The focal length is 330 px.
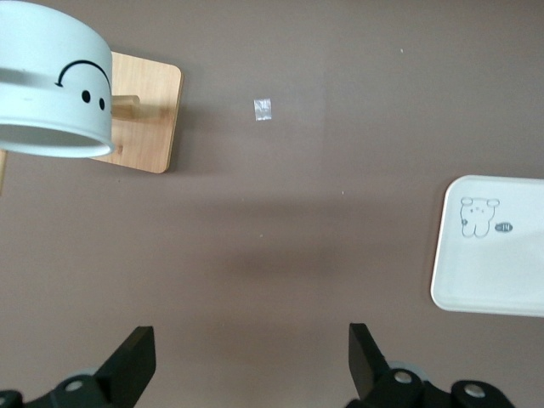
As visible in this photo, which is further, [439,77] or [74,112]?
[439,77]

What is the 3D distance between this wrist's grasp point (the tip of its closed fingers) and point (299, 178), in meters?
0.361

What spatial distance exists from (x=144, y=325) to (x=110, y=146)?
398 mm

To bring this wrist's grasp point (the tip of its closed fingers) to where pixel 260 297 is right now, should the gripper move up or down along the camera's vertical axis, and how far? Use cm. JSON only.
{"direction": "down", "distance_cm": 8.7}

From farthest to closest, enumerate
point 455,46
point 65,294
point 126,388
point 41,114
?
point 65,294, point 455,46, point 41,114, point 126,388

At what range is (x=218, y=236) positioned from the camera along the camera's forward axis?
0.526 metres

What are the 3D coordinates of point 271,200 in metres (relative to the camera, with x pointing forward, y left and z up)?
(0.514, 0.005, 0.012)

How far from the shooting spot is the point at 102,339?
22.28 inches

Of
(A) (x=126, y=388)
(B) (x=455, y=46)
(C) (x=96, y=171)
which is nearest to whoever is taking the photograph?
(A) (x=126, y=388)

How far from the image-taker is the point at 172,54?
1.567 ft

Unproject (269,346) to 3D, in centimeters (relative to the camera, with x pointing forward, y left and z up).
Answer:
(56.0, 0.8, -23.6)

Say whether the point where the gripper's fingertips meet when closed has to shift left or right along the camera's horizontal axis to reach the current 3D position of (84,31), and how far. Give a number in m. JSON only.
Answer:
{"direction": "left", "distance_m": 0.128}

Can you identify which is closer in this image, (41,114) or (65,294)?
(41,114)

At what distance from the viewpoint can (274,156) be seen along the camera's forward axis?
501 mm

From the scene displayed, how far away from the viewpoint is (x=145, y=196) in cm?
51.8

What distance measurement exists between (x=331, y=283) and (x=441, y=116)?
0.305m

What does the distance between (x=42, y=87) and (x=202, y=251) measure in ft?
1.154

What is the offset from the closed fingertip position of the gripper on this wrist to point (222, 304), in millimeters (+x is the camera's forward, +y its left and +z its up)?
(384, 77, -99)

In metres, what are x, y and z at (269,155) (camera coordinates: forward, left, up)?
(0.501, 0.009, 0.079)

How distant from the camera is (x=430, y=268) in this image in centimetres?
52.7

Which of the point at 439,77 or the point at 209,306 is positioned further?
the point at 209,306

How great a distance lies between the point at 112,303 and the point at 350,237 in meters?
0.412

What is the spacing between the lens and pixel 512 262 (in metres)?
0.521

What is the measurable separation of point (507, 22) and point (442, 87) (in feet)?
0.393

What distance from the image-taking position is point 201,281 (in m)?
0.541

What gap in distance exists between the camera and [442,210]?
510mm

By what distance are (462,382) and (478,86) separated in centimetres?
50.2
